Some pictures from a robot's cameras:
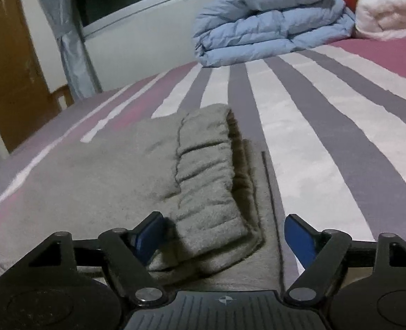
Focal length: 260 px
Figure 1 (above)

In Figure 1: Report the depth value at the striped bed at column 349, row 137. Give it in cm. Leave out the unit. 23.5
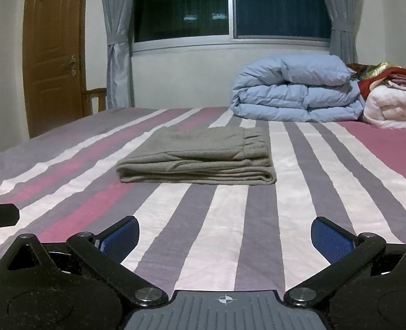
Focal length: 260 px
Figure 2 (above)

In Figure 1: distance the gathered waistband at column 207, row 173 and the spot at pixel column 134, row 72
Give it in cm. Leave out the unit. 175.0
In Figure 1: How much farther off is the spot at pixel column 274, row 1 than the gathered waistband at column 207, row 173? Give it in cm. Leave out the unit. 51.2
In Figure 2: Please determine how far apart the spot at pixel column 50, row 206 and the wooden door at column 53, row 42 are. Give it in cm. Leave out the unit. 224.2
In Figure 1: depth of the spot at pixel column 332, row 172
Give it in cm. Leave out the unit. 20.4
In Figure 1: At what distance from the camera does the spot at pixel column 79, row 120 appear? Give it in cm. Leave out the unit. 88.8
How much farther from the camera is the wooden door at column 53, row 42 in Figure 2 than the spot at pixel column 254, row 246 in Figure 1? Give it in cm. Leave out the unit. 179.5
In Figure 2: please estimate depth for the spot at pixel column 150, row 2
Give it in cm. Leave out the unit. 184.3
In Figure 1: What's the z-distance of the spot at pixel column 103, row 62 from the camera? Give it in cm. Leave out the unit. 169.5
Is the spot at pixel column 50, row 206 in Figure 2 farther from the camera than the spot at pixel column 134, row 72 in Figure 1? No
